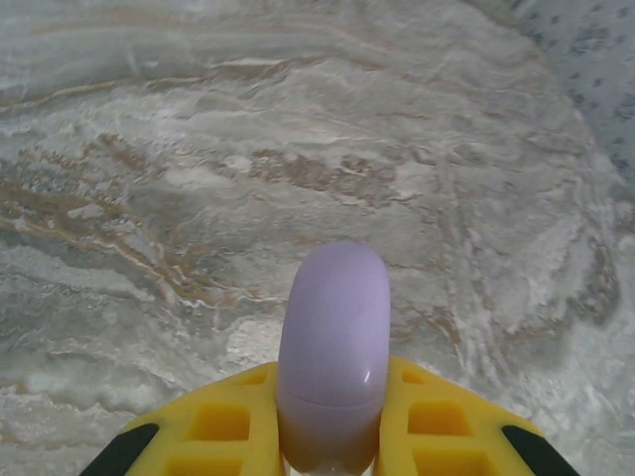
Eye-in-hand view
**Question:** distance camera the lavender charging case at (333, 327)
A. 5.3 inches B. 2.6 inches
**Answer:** B

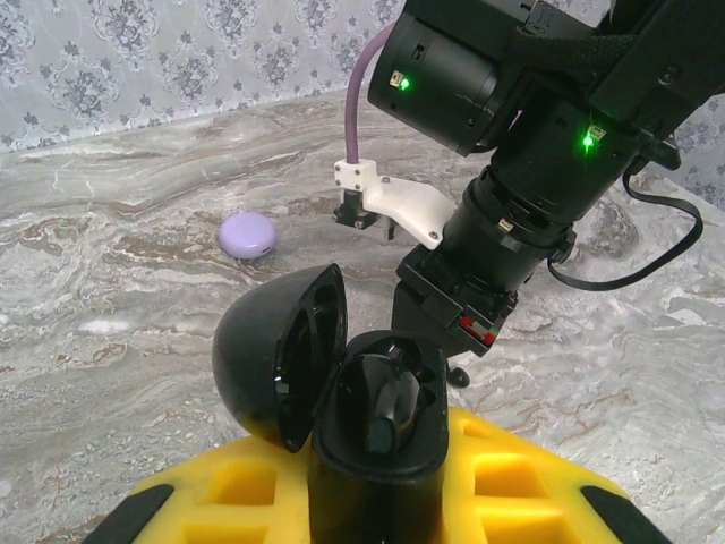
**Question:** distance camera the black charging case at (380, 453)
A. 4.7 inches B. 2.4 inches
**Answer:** B

